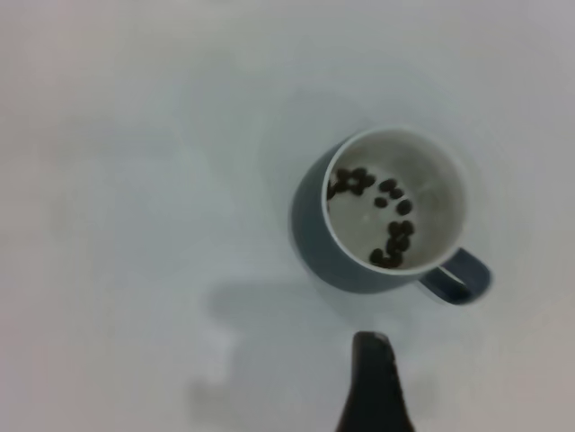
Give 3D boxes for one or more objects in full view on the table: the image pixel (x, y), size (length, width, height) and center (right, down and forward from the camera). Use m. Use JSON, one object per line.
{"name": "gray mug", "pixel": [417, 181], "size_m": [0.103, 0.083, 0.087], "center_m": [0.052, 0.011, 0.317]}

